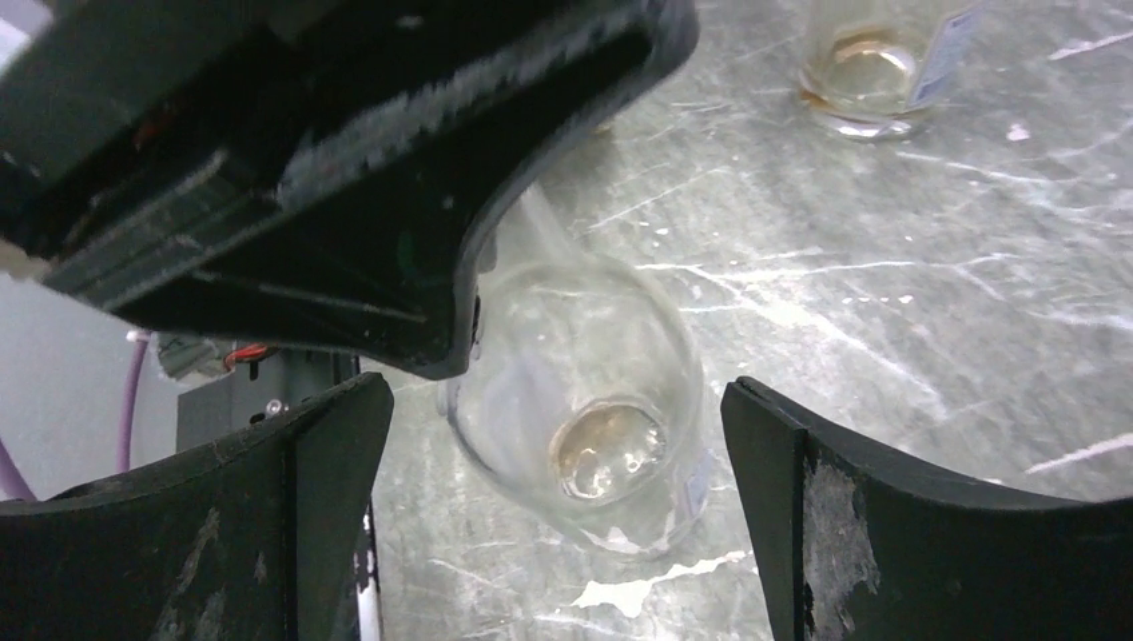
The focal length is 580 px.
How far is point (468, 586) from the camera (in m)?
0.30
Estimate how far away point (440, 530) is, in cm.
31.7
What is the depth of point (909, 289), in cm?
32.1
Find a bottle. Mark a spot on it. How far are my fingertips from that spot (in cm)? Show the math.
Where the fingertips would meet: pixel (554, 390), depth ≈ 14.9 cm
Bottle: pixel (883, 47), depth ≈ 37.8 cm
Forward = object depth − fingertip depth = 37.8 − 14.9 = 22.9 cm
Right of the fingertips ≈ 20.8 cm
Down from the fingertips ≈ -19.7 cm
Distance = √(forward² + right² + down²) = √(22.9² + 20.8² + (-19.7)²) = 36.7 cm
